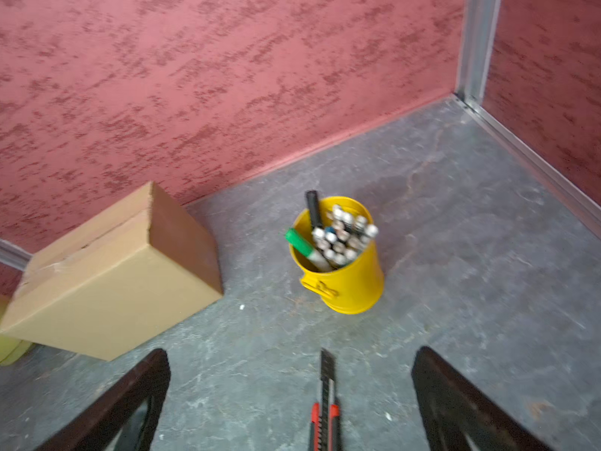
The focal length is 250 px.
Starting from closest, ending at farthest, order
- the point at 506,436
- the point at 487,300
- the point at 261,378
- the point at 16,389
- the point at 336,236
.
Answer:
the point at 506,436
the point at 336,236
the point at 487,300
the point at 261,378
the point at 16,389

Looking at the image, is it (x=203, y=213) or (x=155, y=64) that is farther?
(x=203, y=213)

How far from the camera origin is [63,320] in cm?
32.6

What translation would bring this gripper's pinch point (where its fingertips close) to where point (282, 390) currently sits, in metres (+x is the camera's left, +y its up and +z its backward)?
(0.017, -0.142, -0.223)

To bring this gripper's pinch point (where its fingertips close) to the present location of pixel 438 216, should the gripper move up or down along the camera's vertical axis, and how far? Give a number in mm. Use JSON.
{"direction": "up", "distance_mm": 61}

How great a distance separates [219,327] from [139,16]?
45.5cm

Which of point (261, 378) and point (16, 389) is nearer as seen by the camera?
point (261, 378)

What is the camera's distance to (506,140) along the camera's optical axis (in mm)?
457

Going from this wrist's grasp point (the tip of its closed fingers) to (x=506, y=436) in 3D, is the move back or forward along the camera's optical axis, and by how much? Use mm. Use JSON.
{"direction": "back", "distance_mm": 34}

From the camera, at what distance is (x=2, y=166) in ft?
1.619

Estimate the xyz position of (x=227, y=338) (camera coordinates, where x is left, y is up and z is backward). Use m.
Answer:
(0.110, -0.158, -0.379)

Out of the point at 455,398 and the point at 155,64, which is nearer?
the point at 455,398

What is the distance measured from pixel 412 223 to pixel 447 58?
1.066 feet

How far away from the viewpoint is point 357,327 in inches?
12.95

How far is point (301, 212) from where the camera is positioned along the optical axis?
46.8 cm

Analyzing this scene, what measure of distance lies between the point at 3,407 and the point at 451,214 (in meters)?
0.841

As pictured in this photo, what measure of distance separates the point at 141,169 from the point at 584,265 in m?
0.729

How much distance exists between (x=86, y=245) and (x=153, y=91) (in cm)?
27.0

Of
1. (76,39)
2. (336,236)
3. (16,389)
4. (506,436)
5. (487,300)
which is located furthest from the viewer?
(16,389)

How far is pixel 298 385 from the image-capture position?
0.315 m

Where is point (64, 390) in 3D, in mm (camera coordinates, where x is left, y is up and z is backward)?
(415, -271, -428)

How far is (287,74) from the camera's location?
0.453 m

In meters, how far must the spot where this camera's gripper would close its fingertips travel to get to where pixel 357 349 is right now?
0.250

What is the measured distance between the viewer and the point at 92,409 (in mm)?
67

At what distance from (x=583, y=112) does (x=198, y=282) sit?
0.551 meters

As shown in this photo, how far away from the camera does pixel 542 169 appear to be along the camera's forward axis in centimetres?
40.9

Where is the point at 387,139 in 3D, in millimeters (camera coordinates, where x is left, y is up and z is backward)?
(-166, 156, -493)
